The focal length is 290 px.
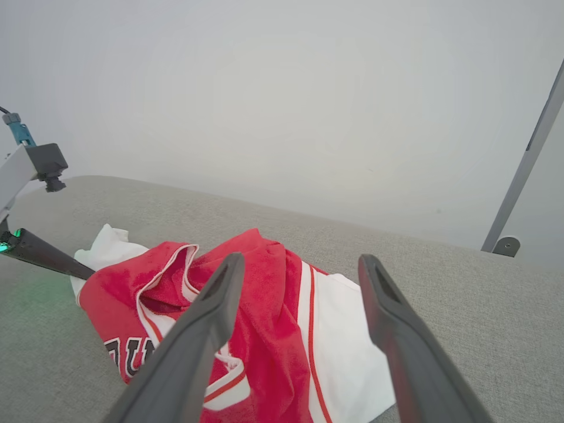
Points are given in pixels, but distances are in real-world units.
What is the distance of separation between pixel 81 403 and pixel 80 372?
28 millimetres

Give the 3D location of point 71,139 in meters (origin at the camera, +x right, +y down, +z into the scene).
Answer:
(-0.568, -0.195, 0.802)

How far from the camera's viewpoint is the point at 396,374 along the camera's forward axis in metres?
0.070

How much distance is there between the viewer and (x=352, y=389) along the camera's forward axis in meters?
0.216

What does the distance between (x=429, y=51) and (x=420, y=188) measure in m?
0.245

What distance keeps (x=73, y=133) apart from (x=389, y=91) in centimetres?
79.7

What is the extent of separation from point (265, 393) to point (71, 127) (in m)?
0.874

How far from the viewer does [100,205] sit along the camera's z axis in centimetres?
50.6

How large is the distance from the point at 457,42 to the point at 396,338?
0.524 m

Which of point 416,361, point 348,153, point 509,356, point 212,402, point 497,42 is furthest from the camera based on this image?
point 348,153

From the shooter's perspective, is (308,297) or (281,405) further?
(308,297)

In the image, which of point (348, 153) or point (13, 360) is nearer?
point (13, 360)

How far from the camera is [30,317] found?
0.987ft

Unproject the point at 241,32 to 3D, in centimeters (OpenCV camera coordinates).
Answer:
(-7.5, -33.0, 53.6)

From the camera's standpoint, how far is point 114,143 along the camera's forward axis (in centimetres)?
76.5

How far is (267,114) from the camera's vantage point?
0.600m

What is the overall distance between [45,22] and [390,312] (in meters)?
0.906

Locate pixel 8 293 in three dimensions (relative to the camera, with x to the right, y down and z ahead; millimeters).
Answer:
(-308, 92, 331)

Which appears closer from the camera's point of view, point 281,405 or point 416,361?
point 416,361

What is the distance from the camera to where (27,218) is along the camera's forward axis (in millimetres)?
477

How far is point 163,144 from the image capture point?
2.369 ft

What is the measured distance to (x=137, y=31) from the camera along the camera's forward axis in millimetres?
594

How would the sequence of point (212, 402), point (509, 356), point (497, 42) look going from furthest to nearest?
1. point (497, 42)
2. point (509, 356)
3. point (212, 402)
